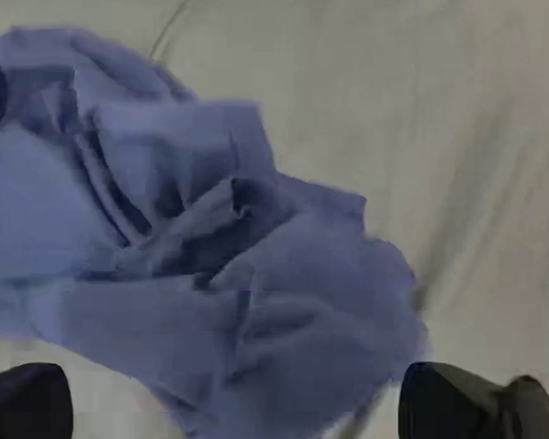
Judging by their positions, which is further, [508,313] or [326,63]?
[326,63]

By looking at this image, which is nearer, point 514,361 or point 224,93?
point 514,361

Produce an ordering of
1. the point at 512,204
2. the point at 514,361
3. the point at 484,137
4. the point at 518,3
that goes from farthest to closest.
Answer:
1. the point at 518,3
2. the point at 484,137
3. the point at 512,204
4. the point at 514,361

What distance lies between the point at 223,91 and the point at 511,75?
243mm

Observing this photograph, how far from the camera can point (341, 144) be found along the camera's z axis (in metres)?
0.23

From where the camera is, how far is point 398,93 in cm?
24.2

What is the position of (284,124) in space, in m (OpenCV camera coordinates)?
(0.007, -0.063, 0.234)

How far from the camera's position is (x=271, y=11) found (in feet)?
0.96

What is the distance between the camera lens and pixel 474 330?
0.17 meters

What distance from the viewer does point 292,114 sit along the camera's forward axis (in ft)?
0.78

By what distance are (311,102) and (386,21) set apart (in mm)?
127

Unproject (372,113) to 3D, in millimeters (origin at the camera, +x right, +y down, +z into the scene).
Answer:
(68, -72, 235)

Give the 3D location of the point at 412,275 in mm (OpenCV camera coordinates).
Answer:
(76, 31, 187)

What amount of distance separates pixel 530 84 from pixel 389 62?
0.434 ft

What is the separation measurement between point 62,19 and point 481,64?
445mm

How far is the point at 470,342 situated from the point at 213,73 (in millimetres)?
252

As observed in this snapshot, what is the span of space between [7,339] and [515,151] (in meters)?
0.37

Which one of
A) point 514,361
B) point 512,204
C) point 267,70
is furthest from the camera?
point 267,70

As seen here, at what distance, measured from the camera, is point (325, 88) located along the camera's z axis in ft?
0.81

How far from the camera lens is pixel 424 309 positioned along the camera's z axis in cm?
17.9

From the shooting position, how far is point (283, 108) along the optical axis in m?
0.24

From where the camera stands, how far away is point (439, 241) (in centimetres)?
19.5

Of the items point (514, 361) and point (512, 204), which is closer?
point (514, 361)
